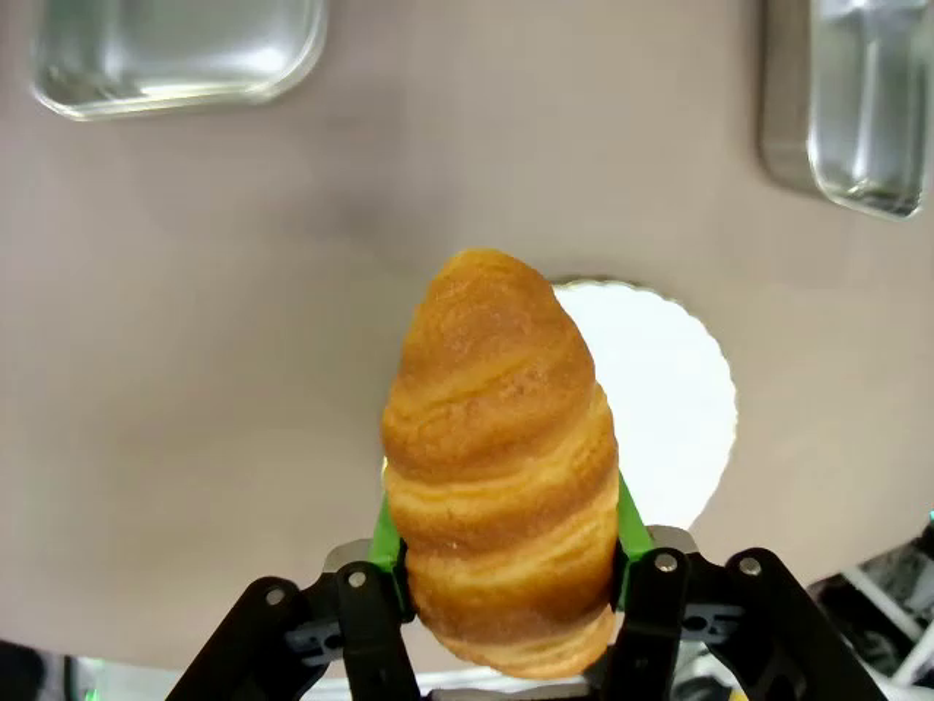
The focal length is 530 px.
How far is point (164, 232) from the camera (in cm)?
22.4
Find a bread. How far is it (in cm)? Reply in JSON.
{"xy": [501, 478], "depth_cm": 10.1}
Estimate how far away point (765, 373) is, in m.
0.33
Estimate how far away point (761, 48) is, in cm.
24.4
